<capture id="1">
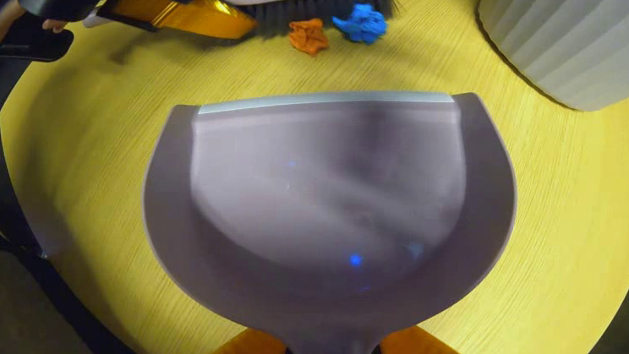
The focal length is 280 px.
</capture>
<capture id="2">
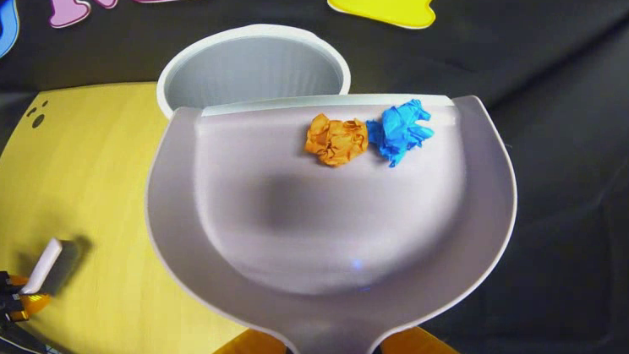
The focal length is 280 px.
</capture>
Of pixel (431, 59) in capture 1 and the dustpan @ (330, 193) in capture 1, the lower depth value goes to the dustpan @ (330, 193) in capture 1.
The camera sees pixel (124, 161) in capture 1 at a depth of 20.3 centimetres.
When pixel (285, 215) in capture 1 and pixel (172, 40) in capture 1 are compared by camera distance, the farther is pixel (172, 40) in capture 1.
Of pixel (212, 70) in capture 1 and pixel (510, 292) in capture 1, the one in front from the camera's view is pixel (510, 292) in capture 1.
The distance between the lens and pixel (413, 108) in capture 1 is 16.9 centimetres.
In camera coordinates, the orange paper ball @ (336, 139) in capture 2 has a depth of 16.7 centimetres.
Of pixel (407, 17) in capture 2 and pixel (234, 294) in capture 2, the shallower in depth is pixel (234, 294) in capture 2.
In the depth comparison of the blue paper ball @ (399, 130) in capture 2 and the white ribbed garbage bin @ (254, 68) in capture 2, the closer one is the blue paper ball.
